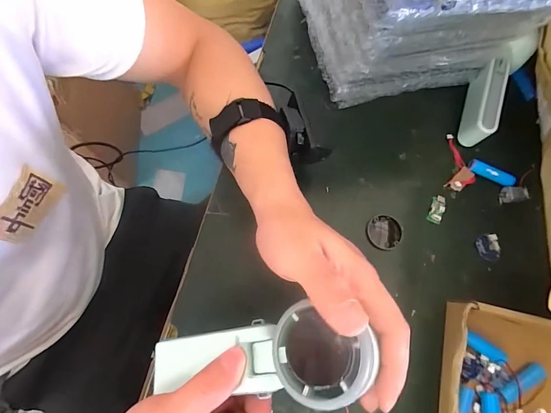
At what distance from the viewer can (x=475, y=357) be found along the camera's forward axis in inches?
12.10

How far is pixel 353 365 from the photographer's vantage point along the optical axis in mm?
174

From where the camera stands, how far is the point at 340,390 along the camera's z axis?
17.1 cm

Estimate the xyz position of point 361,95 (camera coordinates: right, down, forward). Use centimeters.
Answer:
(10.1, -13.0, 37.8)

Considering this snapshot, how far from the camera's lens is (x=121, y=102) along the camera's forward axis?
1165mm

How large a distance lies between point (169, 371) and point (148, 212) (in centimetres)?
37.9

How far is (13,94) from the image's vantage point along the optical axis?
22.3 centimetres

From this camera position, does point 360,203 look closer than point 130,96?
Yes

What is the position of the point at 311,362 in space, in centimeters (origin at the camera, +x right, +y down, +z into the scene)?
(2.0, 8.9, 18.3)

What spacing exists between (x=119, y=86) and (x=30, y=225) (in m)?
1.051

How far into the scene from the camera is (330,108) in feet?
1.279

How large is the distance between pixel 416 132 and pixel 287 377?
12.69 inches

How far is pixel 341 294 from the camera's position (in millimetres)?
163

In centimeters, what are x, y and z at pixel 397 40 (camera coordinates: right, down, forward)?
(11.6, -15.8, 30.7)

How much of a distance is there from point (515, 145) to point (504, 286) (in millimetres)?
201

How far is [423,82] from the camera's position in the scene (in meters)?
0.390

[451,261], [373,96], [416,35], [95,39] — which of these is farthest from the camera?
[373,96]

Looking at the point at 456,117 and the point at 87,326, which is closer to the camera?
the point at 456,117

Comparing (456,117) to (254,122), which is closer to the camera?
(254,122)

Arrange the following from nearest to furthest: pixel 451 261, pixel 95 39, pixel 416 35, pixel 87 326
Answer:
pixel 95 39 → pixel 416 35 → pixel 451 261 → pixel 87 326

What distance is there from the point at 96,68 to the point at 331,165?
9.72 inches

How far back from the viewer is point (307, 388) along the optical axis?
0.584ft

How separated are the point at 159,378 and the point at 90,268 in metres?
0.225
